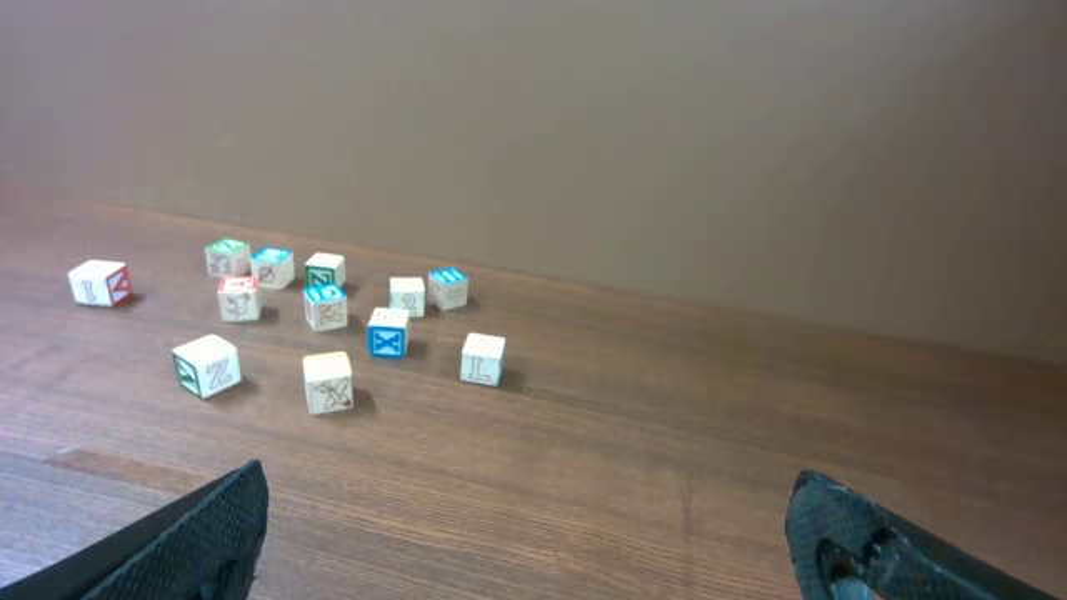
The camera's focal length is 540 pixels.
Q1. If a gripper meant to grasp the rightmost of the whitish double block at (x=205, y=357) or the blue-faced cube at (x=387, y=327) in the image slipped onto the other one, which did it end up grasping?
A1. the whitish double block

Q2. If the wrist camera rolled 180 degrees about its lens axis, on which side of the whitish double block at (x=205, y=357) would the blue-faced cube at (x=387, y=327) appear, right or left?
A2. left

